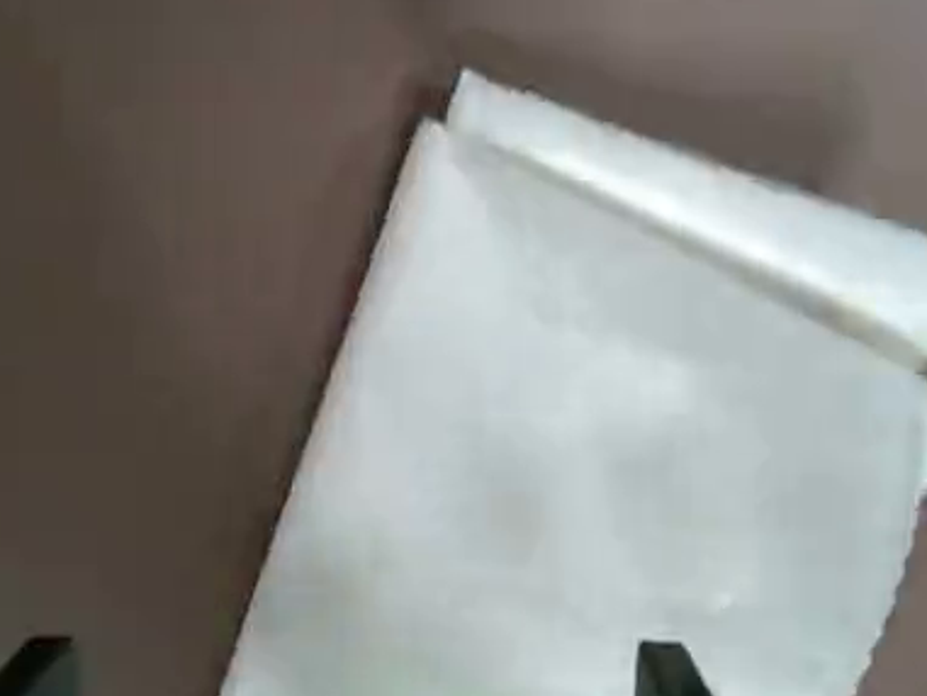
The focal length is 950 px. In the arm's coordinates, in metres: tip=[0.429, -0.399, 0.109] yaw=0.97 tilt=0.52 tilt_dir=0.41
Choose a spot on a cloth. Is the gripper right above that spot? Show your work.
Cloth: pixel (628, 407)
Where the gripper would land: (204, 401)
Gap right in the image ≈ 0.101 m
Gap up in the image ≈ -0.005 m
Image right, in the arm's axes = (cos(yaw), sin(yaw)) = (cos(0.97), sin(0.97)) = (0.565, 0.825)
Image up, in the arm's axes = (-sin(yaw), cos(yaw)) = (-0.825, 0.565)
Move = gap right × image right + gap up × image up = 0.101 × (0.565, 0.825) + (-0.005) × (-0.825, 0.565) = (0.061, 0.081) m
Target = tip + move = (0.429, -0.399) + (0.061, 0.081) = (0.490, -0.318) m
Length of the move = √(0.061² + 0.081²) = 0.101 m
Lined up (within 0.02 m)? 0.101 ≥ 0.02, so no
